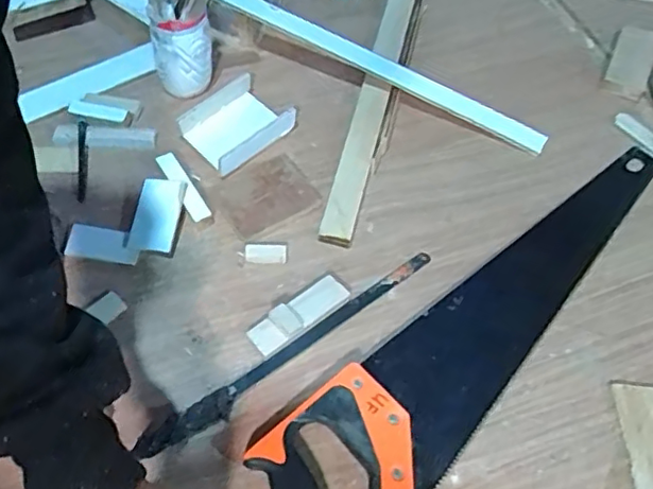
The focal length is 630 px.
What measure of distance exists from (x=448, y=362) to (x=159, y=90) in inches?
17.02

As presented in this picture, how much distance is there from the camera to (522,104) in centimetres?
71.9

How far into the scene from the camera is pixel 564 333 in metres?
0.582

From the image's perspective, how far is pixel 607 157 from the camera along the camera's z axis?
69.3cm

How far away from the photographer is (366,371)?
0.521 meters

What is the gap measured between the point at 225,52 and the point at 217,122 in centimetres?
11.9

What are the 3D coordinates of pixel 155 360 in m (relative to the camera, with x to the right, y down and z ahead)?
(-0.149, 0.101, 0.531)

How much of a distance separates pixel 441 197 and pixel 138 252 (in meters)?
0.305

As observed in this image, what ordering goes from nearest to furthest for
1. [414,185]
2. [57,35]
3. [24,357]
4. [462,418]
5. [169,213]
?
[24,357], [462,418], [169,213], [414,185], [57,35]

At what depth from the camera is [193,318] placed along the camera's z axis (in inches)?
21.88

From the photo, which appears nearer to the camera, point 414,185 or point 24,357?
point 24,357

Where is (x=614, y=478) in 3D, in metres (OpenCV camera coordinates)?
(0.220, 0.183, 0.522)

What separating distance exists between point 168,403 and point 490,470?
261mm

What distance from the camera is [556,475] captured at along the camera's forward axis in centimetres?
51.7

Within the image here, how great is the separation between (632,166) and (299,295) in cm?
37.4

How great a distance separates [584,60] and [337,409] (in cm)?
50.8

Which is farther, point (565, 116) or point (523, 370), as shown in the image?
point (565, 116)

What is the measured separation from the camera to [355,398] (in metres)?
0.511

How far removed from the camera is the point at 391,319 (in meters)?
0.576

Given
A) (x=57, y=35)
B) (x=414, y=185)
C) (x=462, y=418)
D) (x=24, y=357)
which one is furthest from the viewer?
(x=57, y=35)

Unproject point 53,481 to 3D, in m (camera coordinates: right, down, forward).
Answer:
(-0.147, 0.128, 0.320)

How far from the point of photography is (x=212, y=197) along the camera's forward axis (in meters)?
0.628

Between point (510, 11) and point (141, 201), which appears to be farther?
point (510, 11)
